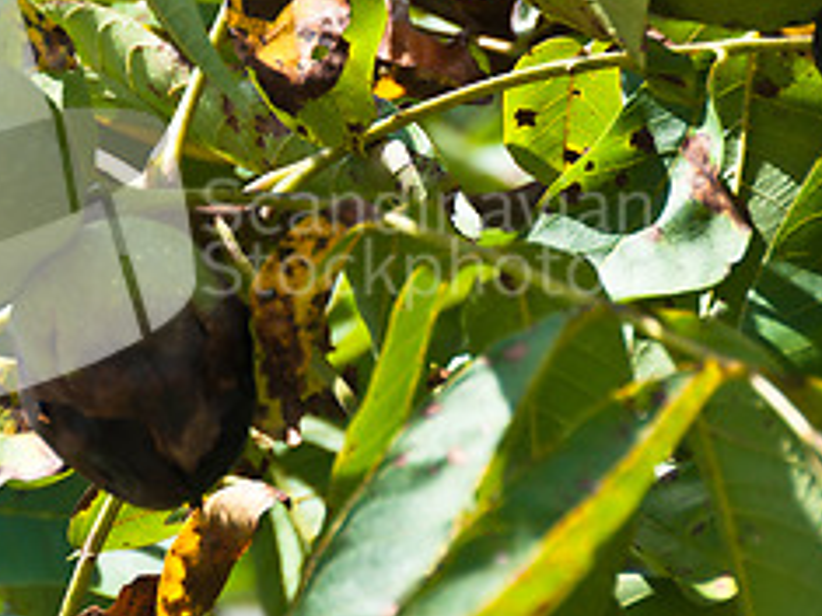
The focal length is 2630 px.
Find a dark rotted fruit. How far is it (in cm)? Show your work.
Pixel: (141, 383)
Endpoints: (64, 253), (208, 488)
Apparent size = √((208 − 64)² + (488 − 253)²) = 276 px
Physical size ≈ 4.1 cm
Depth = focal length × physical size / apparent size = 2630 × 4.1 / 276 = 39.1 cm
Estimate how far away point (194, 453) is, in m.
0.397
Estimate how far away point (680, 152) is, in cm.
42.6
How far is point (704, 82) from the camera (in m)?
0.434
